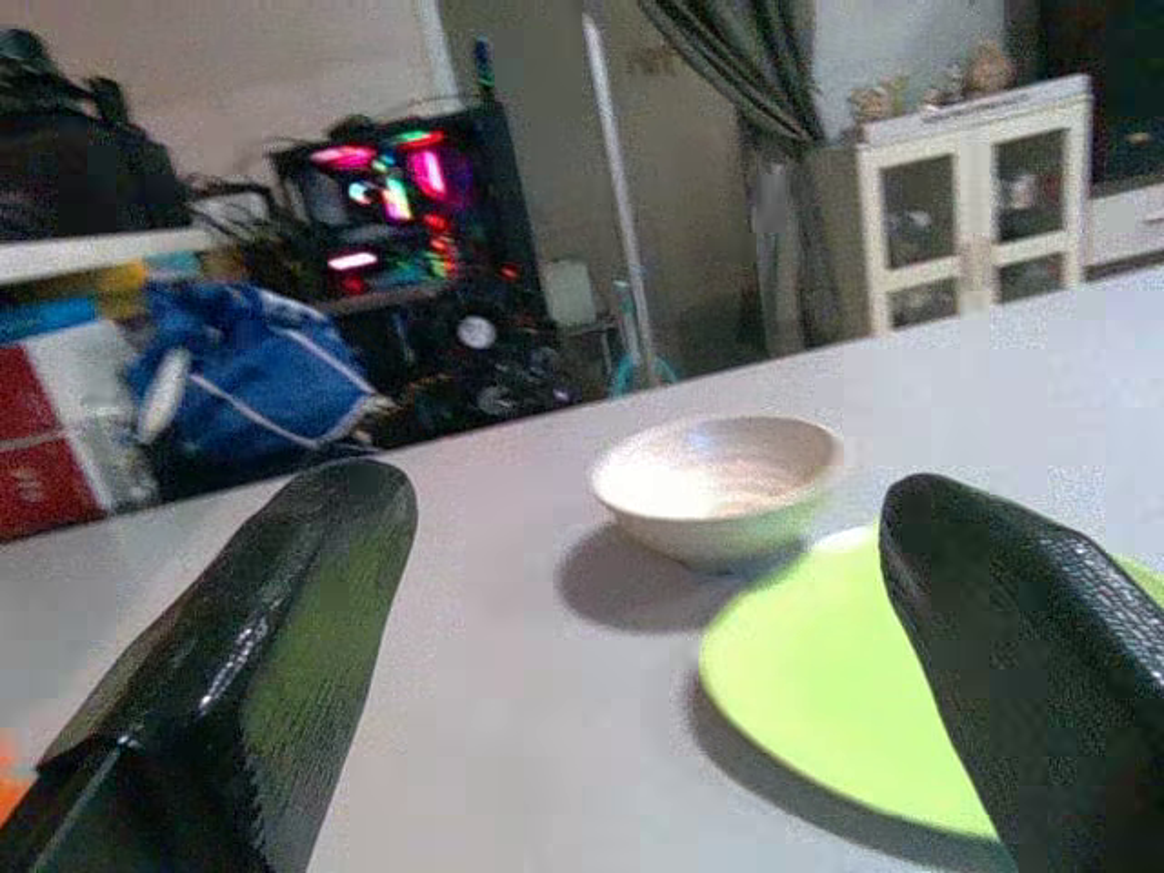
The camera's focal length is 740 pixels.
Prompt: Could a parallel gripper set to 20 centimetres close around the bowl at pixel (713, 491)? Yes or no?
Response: yes

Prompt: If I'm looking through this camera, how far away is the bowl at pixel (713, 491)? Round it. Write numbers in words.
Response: fifty centimetres

